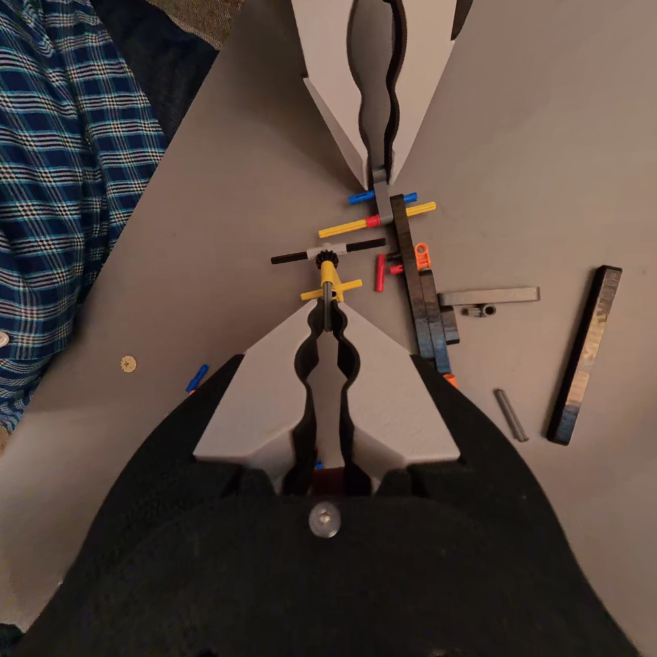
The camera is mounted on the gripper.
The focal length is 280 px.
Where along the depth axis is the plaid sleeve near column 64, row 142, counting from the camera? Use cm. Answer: 18.2
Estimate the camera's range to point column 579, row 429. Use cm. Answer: 16.0
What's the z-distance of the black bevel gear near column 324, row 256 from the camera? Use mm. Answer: 161
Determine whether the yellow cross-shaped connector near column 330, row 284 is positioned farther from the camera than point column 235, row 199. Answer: No.
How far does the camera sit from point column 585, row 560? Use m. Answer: 0.160
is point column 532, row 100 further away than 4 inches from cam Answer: Yes.
